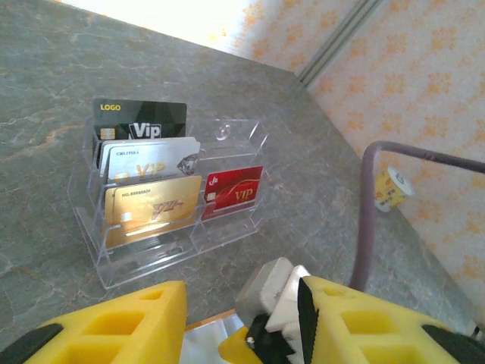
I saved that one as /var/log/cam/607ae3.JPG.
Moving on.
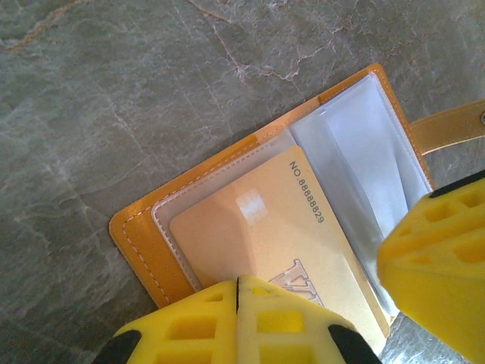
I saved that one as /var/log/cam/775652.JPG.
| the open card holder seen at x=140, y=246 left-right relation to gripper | left |
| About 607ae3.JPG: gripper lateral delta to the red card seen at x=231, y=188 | left: 0.013 metres |
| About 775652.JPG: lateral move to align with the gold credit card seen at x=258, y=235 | right: 0.005 metres |
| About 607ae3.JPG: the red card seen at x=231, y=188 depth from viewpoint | 0.327 metres |
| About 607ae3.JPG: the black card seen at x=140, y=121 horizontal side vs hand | left |
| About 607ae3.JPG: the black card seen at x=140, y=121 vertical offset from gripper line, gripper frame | up: 0.010 metres |
